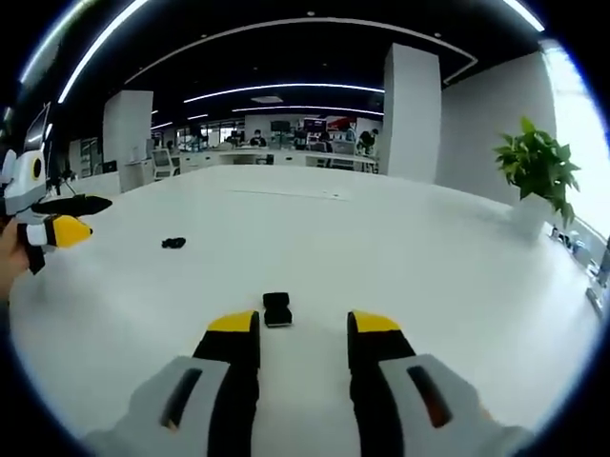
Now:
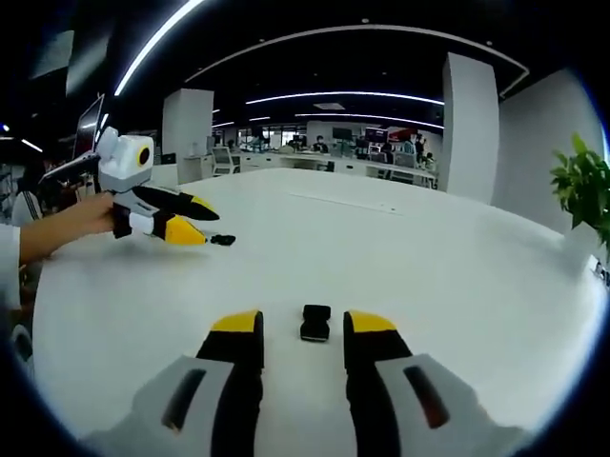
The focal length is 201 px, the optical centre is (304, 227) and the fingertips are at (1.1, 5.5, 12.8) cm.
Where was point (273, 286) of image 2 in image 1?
[230, 281]
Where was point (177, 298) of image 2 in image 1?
[138, 308]
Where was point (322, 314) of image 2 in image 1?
[281, 301]
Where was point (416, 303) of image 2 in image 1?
[375, 281]
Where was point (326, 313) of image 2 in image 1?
[285, 299]
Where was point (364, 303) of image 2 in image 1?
[326, 290]
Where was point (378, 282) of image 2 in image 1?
[334, 266]
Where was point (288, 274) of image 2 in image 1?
[243, 268]
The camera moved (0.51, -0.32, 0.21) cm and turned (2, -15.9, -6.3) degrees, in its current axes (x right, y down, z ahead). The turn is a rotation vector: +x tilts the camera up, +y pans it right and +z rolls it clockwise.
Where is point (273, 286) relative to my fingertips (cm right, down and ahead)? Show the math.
Match in image 1: (230, 281)
Lens distortion: too large to triangulate
Estimated depth ≈ 17.7 cm
Right of the camera ≈ -2.9 cm
Down from the camera ≈ 5.4 cm
Offset = (right, down, depth) − fingertips = (-2.9, 5.4, 17.7) − (1.1, 5.5, 12.8) = (-4.0, -0.1, 4.9) cm
Would closing now pinch that exact spot? no
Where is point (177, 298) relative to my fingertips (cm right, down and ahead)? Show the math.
Match in image 1: (138, 308)
Lens distortion: too large to triangulate
Estimated depth ≈ 14.5 cm
Right of the camera ≈ -11.3 cm
Down from the camera ≈ 6.3 cm
Offset = (right, down, depth) − fingertips = (-11.3, 6.3, 14.5) − (1.1, 5.5, 12.8) = (-12.4, 0.8, 1.7) cm
Would closing now pinch that exact spot? no
